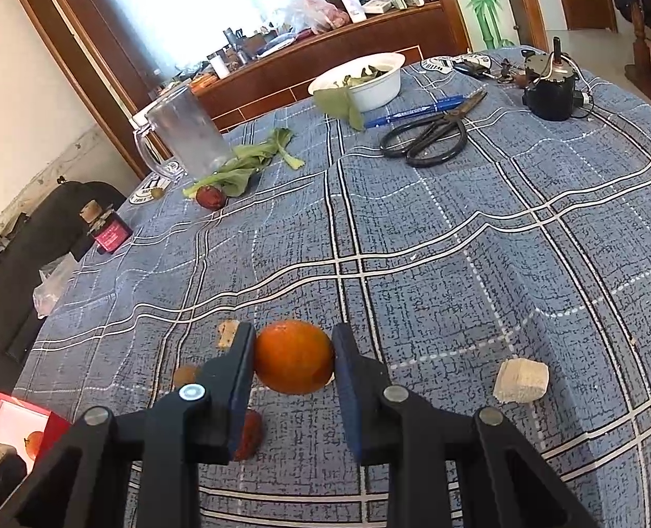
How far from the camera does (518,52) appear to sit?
1.242 feet

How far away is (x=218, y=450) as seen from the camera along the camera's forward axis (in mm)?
65

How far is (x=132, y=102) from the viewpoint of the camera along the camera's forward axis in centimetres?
102.7

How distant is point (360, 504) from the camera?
4.71 inches

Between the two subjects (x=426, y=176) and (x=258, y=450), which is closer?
(x=258, y=450)

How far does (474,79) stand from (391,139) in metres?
0.176

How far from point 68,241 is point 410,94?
51.08 inches

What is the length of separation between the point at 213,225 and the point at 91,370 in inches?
8.58

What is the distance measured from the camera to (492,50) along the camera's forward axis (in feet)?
1.381

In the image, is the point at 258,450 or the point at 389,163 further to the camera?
the point at 389,163

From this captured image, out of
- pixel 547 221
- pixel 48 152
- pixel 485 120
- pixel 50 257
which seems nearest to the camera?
pixel 547 221

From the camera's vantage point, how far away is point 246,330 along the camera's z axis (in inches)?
4.43

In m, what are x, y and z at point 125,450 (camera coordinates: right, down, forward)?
(-0.050, 0.049, 0.060)

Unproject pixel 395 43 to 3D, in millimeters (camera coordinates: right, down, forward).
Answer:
(203, -580, 693)

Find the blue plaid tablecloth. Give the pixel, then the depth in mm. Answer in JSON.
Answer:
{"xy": [451, 275], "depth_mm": 192}

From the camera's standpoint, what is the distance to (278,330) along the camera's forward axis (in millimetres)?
113

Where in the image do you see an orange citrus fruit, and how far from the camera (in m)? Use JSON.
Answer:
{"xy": [295, 356], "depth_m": 0.107}

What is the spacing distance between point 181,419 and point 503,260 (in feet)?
0.598

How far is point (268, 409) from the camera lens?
0.174 meters
